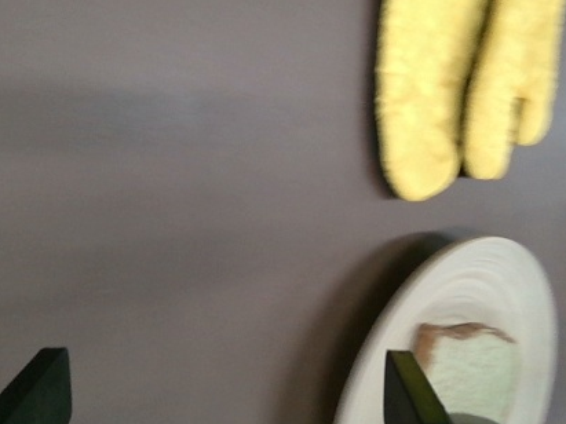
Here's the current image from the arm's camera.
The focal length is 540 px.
Q: How far away is the plate at (481, 280) from the hand's fingertips?
A: 35.2 cm
